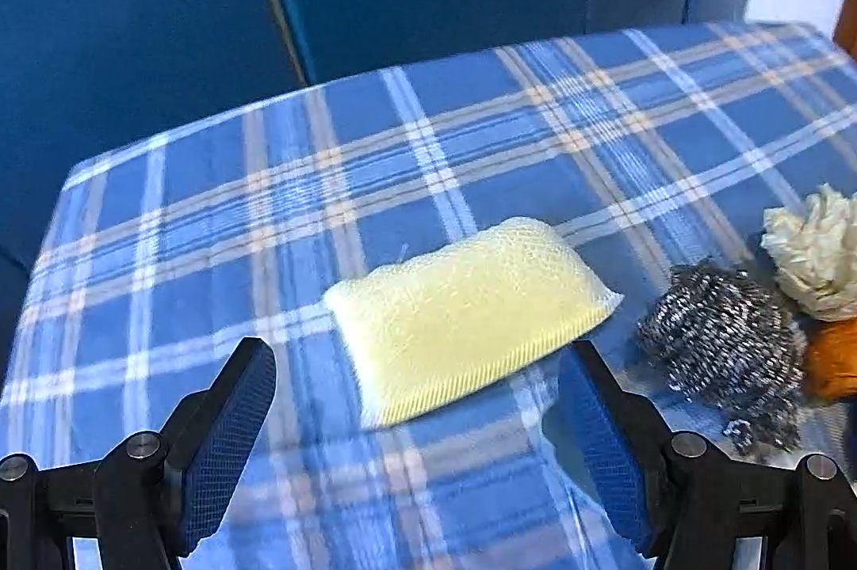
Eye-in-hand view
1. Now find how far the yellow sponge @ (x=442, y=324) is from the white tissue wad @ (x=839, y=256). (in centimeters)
Around 14.3 centimetres, point to point.
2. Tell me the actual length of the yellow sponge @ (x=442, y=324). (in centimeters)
I'd say 8.5 centimetres.
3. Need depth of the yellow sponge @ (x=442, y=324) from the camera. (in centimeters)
It's roughly 15.4 centimetres from the lens.
